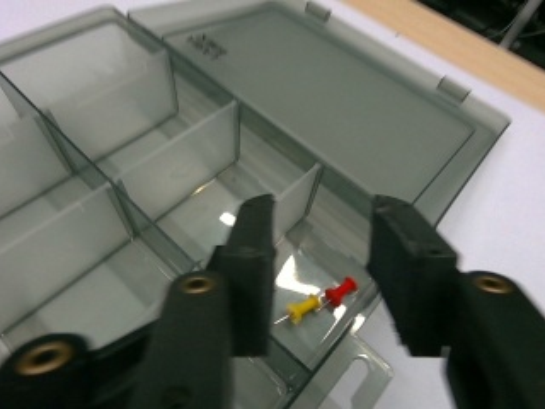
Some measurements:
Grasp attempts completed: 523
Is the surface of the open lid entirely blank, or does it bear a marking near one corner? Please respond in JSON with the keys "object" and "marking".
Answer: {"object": "open lid", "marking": "small dark marking near one corner"}
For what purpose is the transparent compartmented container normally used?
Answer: Sorting and storing small items
Nearer to camera: the yellow pushpin at x=302, y=309, or the point at x=511, y=258? Answer in a sentence.
Answer: Pretty sure it's the yellow pushpin at x=302, y=309.
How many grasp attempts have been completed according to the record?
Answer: 523 grasp attempts
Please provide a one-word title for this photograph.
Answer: Pushpins
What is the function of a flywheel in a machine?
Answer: A flywheel stores rotational energy and helps to keep the machine's speed steady.
Estimate how far from the lens the red pushpin at x=341, y=288 is. Tell me briefly.
Answer: Estimated at 16 centimetres.
